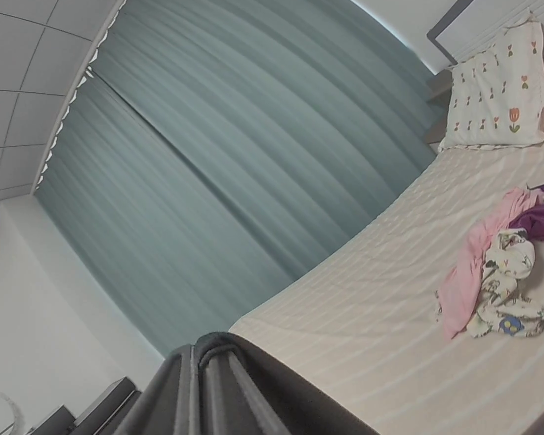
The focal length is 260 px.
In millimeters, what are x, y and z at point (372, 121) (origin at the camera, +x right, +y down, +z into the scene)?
(655, -591, 1591)

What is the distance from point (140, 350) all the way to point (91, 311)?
0.66m

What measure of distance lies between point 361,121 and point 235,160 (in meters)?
0.87

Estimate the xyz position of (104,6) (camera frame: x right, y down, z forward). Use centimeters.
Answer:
(-125.1, -180.7, 142.6)

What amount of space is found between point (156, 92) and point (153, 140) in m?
0.39

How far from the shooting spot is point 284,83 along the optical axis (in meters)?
1.60

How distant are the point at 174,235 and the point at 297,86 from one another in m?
1.45

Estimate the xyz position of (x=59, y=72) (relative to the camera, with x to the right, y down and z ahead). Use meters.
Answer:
(-1.768, -1.319, 1.527)

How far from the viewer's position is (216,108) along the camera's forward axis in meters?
1.70

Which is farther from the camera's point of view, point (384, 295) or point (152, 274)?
point (152, 274)

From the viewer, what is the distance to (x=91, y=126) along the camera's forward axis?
187.3 centimetres

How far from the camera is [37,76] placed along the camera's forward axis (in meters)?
1.35

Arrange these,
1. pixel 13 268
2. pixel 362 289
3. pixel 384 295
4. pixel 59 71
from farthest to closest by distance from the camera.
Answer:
pixel 13 268 → pixel 59 71 → pixel 362 289 → pixel 384 295

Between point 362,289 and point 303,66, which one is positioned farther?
point 303,66

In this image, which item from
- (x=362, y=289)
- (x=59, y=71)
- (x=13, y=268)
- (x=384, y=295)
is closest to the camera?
(x=384, y=295)

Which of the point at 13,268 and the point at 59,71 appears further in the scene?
the point at 13,268

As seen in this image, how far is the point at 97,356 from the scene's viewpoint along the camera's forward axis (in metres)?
1.96

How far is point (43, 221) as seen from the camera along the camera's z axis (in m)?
2.14

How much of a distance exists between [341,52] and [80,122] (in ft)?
7.54

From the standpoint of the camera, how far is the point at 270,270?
193.1 centimetres

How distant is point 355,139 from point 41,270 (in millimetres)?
3015

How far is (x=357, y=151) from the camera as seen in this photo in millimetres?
1648

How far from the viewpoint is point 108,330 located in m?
2.09
